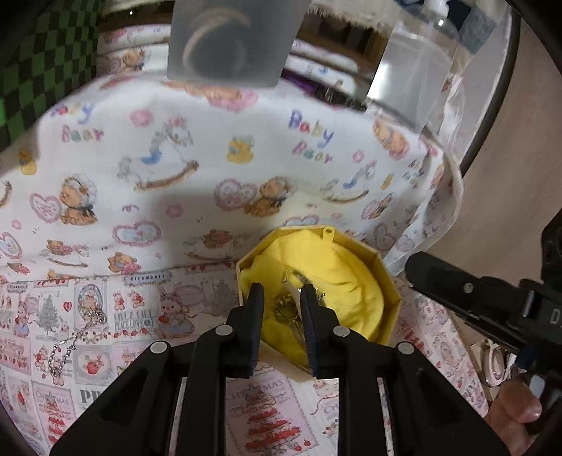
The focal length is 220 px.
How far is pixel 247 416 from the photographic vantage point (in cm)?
10.7

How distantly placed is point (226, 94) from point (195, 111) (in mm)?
17

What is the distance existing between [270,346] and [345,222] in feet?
0.43

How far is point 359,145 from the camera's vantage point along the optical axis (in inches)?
5.06

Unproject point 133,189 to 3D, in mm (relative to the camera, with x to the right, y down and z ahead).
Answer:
(-84, -25, 101)

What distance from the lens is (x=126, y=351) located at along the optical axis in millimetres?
110

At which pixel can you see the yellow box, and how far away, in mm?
(384, 280), 163 mm

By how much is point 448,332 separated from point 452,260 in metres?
0.10

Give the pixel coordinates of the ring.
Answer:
(286, 309)

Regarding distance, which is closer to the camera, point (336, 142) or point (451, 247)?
point (336, 142)

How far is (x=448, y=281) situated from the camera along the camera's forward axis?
0.09 metres

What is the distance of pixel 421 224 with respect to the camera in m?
0.28

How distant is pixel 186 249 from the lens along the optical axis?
157mm

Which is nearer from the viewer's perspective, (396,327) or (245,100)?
(245,100)

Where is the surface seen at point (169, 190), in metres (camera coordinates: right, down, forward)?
(-0.065, -0.026, 0.113)

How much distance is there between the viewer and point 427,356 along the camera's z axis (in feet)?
0.57

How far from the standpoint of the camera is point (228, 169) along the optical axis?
120 mm

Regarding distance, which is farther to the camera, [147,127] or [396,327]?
[396,327]

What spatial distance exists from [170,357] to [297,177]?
0.405 feet
